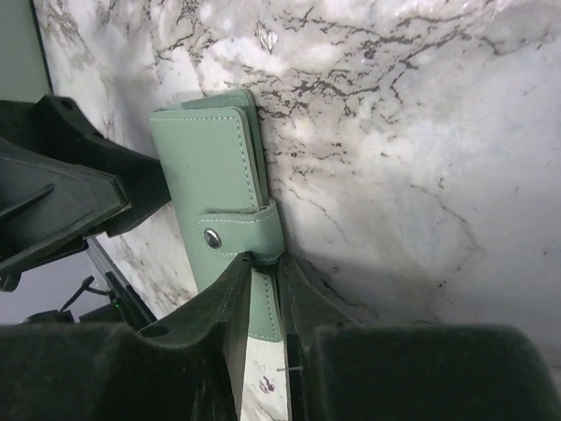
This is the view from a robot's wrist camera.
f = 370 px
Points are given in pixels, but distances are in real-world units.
The segment joining pixel <23, 155> and pixel <216, 32> has a length of 10.5 cm.
The image puts pixel <282, 59> at a depth of 11.7 cm.
Pixel <514, 35> lies at roughly 6.6 cm from the camera.
Seen from the camera, pixel <217, 25> lies at a depth of 14.0 cm.
